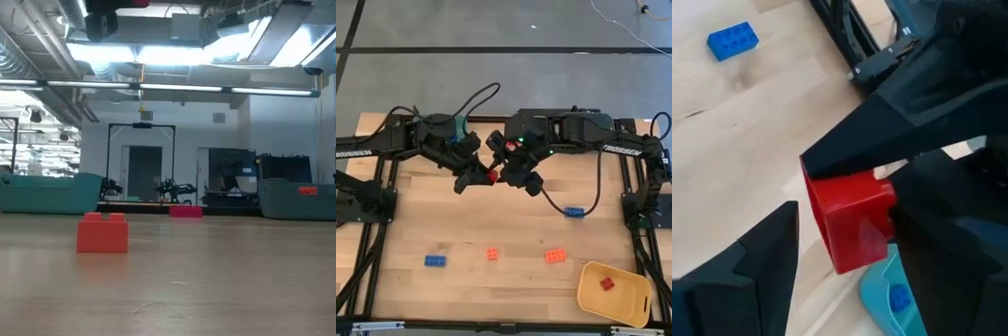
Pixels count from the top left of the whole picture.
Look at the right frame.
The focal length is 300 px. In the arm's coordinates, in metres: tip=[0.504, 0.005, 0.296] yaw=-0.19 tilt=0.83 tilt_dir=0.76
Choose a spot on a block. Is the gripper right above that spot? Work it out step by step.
Block: pixel (850, 219)
Where the gripper would land: (843, 219)
Gap right in the image ≈ -0.003 m
Gap up in the image ≈ -0.001 m
Image right, in the arm's axes = (cos(yaw), sin(yaw)) = (cos(-0.19), sin(-0.19)) = (0.982, -0.189)
Image up, in the arm's axes = (-sin(yaw), cos(yaw)) = (0.189, 0.982)
Move = gap right × image right + gap up × image up = -0.003 × (0.982, -0.189) + (-0.001) × (0.189, 0.982) = (-0.003, 0.000) m
Goal = tip + move = (0.504, 0.005) + (-0.003, 0.000) = (0.501, 0.005) m
Distance to move = √((-0.003)² + 0.000²) = 0.003 m
Lined up (within 0.02 m)? 0.003 < 0.02, so yes
